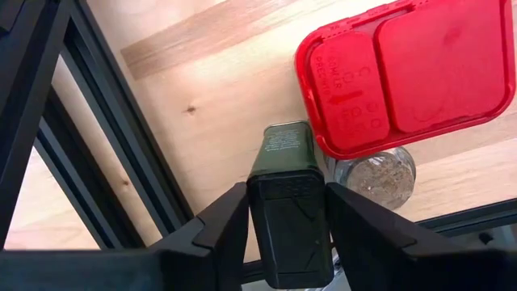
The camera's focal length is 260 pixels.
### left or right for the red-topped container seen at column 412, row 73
right

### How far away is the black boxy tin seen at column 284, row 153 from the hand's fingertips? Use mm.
19

